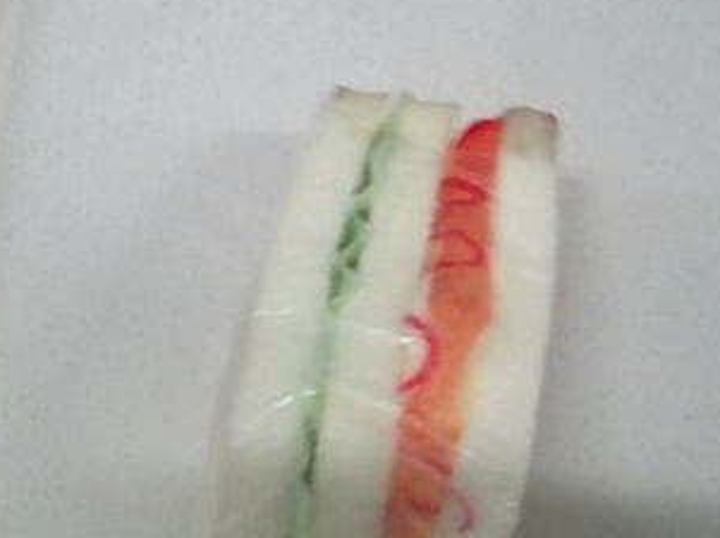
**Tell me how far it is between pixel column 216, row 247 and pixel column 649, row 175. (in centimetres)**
Just about 10.3 cm.

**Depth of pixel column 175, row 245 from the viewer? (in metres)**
The depth is 0.220 m.

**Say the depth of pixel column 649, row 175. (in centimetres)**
The depth is 21.7 cm.

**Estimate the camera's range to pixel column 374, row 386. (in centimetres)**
Depth: 13.0 cm.

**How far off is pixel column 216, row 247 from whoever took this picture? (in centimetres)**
22.0 cm, roughly.

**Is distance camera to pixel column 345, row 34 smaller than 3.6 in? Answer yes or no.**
no

